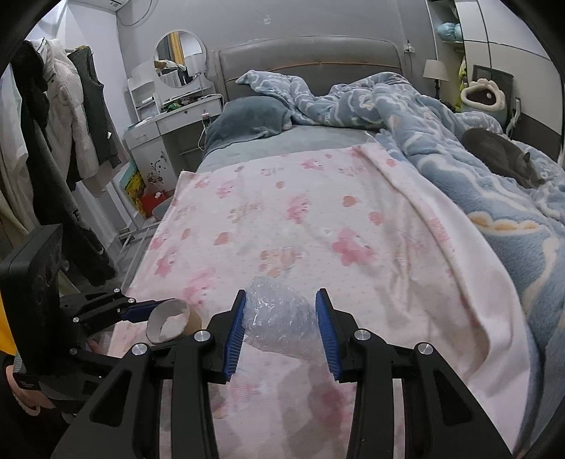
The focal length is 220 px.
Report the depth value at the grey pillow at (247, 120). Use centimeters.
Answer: around 82.3 cm
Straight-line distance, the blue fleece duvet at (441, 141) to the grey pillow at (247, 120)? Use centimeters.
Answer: around 76.0 cm
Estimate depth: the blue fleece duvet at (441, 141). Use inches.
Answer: around 11.7 in
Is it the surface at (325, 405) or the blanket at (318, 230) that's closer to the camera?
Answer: the surface at (325, 405)
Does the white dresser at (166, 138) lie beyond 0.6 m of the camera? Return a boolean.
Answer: true
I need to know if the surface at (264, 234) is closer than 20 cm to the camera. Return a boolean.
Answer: false
